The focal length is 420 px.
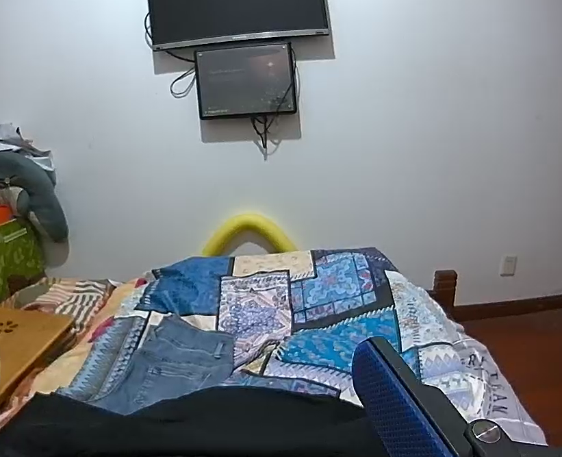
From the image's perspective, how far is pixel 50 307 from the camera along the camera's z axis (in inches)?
41.72

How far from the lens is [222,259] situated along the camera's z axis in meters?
1.120

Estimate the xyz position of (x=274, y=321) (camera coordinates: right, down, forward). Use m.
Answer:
(-0.011, 0.205, 0.926)

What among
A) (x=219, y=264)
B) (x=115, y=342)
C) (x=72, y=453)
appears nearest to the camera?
(x=72, y=453)

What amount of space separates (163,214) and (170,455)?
1496mm

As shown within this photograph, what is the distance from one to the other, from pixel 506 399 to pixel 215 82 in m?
1.472

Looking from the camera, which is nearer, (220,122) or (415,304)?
(415,304)

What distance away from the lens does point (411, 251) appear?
184.6 centimetres

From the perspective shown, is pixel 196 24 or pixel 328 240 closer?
pixel 196 24

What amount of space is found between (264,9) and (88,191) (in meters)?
1.122

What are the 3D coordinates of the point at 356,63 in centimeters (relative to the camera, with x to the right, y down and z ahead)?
(34.3, -67.1, 165.5)

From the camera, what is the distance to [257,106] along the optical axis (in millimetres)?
1632

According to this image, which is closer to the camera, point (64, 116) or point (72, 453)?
point (72, 453)

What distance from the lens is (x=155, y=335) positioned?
0.809m

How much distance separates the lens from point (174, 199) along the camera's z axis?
5.889 feet

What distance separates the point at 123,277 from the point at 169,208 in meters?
0.409

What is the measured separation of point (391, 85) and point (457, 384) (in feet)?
4.447

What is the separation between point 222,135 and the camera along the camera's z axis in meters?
1.730

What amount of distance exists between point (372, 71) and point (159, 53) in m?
0.907

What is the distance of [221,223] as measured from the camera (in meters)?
1.819

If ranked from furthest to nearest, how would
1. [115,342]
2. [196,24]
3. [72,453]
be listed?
[196,24]
[115,342]
[72,453]

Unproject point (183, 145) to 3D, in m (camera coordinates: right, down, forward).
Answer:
(-0.409, -0.353, 1.740)

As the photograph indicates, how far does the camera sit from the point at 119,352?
0.784 metres
